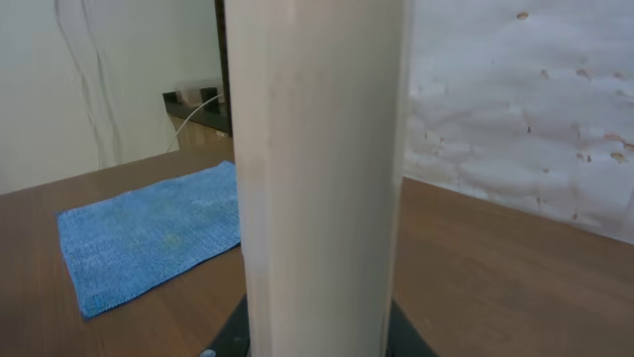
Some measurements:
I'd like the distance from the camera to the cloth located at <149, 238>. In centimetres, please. Around 43.7 centimetres
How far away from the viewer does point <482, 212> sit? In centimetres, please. Around 44.6 centimetres
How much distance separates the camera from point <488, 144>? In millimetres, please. Around 456 millimetres
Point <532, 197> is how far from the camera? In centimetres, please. Around 43.1 centimetres
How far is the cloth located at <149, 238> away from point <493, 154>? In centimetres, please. Around 48.9 centimetres
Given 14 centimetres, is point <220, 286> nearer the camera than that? No
